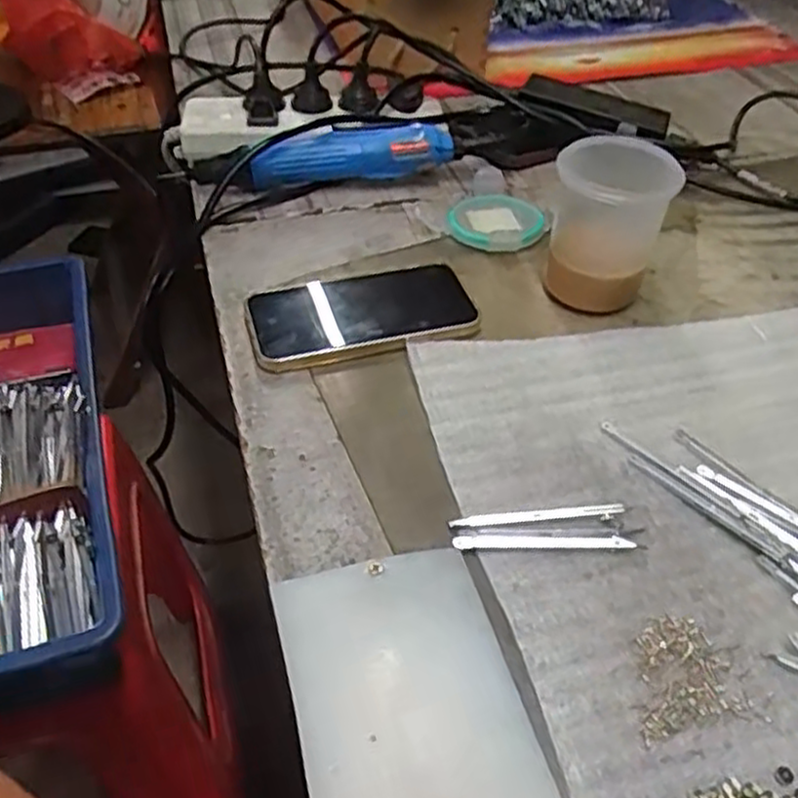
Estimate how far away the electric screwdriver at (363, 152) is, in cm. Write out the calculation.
Opposite edges: (250, 163), (454, 147)
Real span parallel to the image plane ≈ 16.8 cm
Apparent span = √((454 − 250)² + (163 − 147)²) = 205 px
Focal length ≈ 760 px
Distance = focal length × real span / apparent span = 760 × 16.8 / 205 = 62.3 cm
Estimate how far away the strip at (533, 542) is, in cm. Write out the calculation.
Opposite edges: (452, 544), (635, 542)
Real span parallel to the image plane ≈ 9.1 cm
Apparent span = √((635 − 452)² + (544 − 542)²) = 183 px
Distance = focal length × real span / apparent span = 760 × 9.1 / 183 = 37.8 cm
